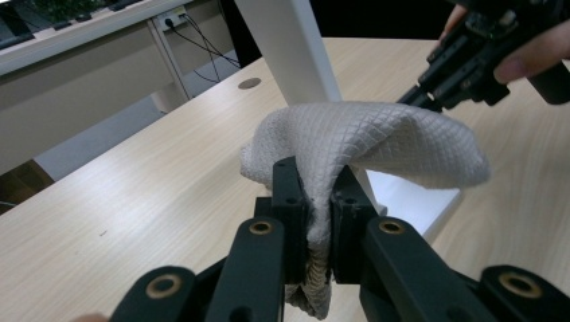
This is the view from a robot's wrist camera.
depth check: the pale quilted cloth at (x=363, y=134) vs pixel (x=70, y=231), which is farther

pixel (x=70, y=231)

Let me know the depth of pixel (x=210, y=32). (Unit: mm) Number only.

1788

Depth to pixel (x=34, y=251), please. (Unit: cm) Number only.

35.3

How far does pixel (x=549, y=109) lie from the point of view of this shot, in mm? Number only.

335

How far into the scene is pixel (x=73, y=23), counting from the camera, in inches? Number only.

57.7

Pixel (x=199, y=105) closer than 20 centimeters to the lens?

No

